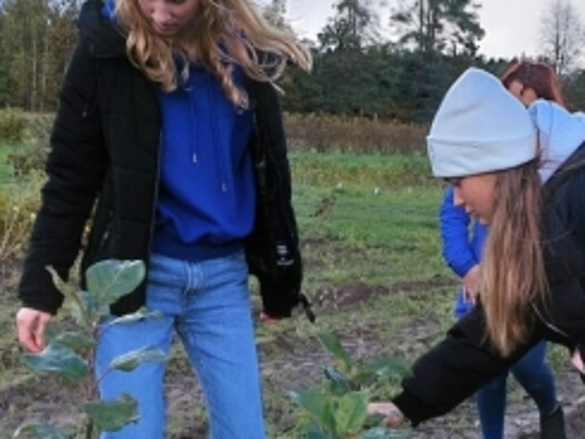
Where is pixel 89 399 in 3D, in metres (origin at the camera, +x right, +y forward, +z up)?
(-0.25, 1.36, -0.23)

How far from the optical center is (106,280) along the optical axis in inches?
54.9

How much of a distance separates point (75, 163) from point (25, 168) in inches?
477

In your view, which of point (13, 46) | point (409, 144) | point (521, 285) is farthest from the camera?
point (13, 46)

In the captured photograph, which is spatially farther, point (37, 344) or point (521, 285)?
point (37, 344)

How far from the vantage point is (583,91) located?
122 ft

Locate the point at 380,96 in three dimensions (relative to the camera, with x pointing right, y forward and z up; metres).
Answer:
(3.53, 41.49, 4.87)

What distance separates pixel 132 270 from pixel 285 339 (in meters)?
5.06

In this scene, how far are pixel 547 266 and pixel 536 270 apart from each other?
0.08 ft

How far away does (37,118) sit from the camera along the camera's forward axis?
18.6 m

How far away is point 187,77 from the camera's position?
258 cm

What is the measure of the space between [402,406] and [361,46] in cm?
4629

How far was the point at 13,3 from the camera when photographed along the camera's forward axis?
44050mm

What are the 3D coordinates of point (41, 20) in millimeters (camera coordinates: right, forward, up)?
(-9218, 41981, 7470)

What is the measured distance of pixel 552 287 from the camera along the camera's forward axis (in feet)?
6.27

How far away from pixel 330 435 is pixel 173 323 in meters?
1.13

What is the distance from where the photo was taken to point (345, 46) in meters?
46.8

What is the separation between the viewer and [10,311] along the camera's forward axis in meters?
7.12

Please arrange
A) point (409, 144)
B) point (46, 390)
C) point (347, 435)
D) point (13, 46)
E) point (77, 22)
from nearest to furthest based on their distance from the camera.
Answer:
point (347, 435), point (77, 22), point (46, 390), point (409, 144), point (13, 46)

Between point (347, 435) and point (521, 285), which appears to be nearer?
point (347, 435)

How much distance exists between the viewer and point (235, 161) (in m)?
2.68

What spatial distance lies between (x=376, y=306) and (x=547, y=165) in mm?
5594
